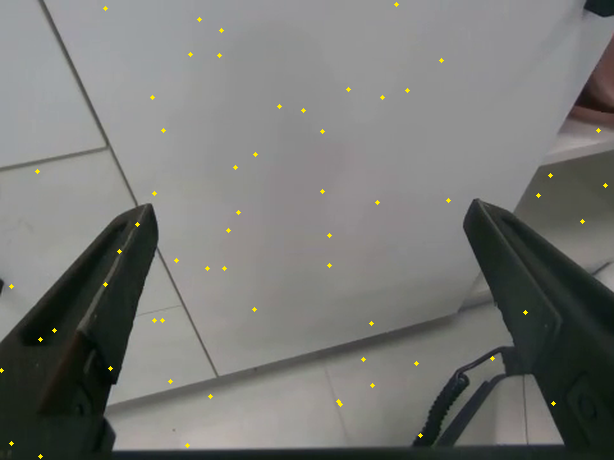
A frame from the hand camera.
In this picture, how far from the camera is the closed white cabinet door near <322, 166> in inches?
13.8 inches
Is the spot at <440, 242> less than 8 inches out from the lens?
no
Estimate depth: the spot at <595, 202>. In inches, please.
32.0 inches
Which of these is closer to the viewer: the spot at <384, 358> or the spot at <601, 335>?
the spot at <601, 335>
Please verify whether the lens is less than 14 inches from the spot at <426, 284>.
no
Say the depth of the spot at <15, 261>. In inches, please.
12.7 inches
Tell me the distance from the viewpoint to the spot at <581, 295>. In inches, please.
3.6 inches
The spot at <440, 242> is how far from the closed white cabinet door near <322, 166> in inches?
8.9 inches
